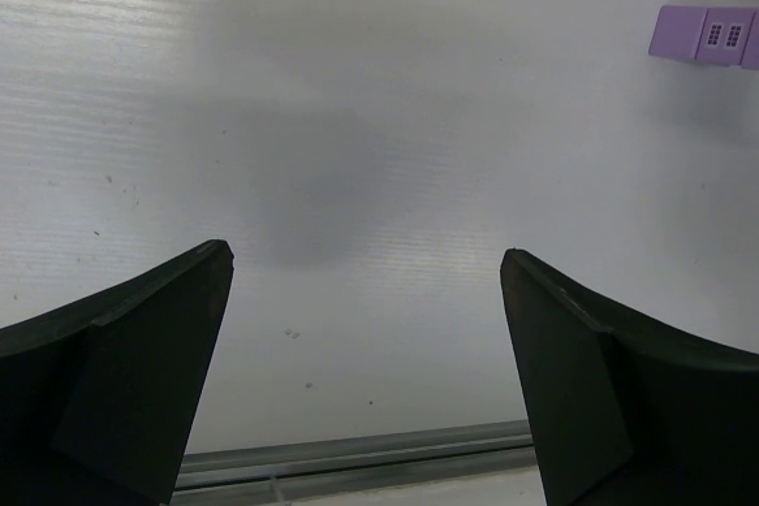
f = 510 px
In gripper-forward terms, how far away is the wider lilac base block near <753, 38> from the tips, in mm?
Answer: about 153 mm
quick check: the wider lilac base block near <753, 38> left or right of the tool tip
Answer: right
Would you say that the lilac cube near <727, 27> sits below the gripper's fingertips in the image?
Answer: no
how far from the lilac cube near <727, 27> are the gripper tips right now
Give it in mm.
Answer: about 258 mm
